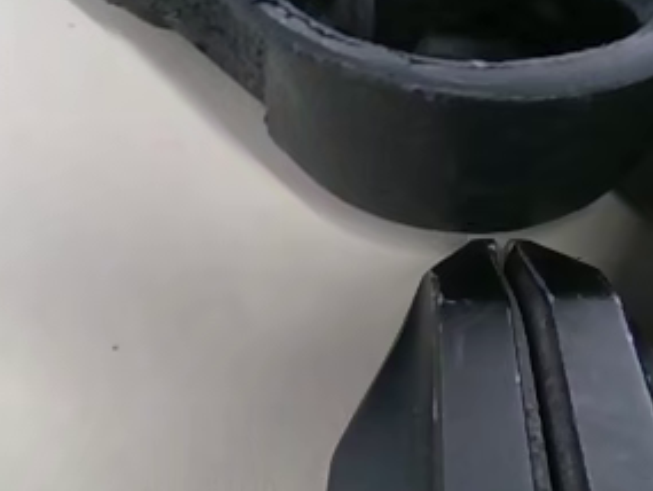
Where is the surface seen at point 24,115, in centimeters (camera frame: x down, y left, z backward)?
(-1.5, 3.5, -11.1)

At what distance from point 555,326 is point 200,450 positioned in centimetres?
3.8

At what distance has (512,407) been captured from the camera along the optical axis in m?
0.066

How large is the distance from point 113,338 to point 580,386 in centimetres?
5.1

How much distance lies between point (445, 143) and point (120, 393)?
1.63 inches

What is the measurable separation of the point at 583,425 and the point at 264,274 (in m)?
0.046

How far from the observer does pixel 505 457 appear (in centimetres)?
6.2

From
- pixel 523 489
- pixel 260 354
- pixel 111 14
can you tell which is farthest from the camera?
pixel 111 14

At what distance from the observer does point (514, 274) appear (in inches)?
3.40

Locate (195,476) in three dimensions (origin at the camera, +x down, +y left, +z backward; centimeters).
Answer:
(2.2, 1.2, -9.0)

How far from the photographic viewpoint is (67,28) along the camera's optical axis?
0.389 ft

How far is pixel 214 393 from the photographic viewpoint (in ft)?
0.309

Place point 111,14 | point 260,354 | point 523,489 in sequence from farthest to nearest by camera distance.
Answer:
point 111,14, point 260,354, point 523,489

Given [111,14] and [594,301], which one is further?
[111,14]

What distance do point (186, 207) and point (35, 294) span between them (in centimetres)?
1.8

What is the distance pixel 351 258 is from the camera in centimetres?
10.2

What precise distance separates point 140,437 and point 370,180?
34mm

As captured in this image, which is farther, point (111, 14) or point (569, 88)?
point (111, 14)

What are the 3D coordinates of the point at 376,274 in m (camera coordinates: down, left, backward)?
(0.003, -0.006, -0.101)

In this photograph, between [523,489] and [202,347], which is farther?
[202,347]

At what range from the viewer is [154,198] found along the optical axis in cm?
10.6

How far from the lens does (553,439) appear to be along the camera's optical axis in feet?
0.210

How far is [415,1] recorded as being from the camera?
0.298 ft
